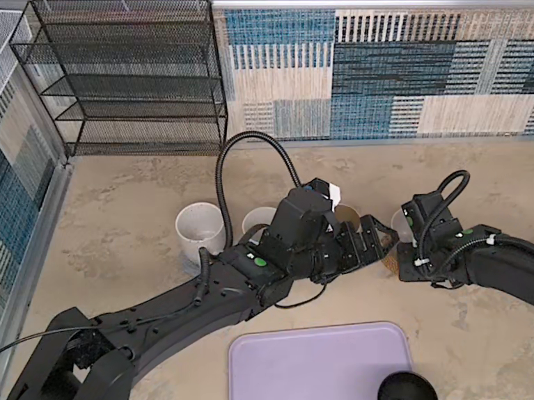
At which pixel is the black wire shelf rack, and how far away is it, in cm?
(113, 76), 111.5 cm
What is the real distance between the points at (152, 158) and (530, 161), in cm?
85.9
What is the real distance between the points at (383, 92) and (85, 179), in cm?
69.4
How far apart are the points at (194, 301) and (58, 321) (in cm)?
13.0
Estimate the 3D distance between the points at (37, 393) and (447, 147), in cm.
99.4
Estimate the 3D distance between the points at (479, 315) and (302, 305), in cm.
40.1
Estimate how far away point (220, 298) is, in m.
0.568
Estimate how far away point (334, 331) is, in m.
0.940
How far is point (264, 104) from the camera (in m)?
1.186
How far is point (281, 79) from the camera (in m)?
1.138
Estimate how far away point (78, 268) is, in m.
1.028
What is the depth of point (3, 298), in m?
1.021
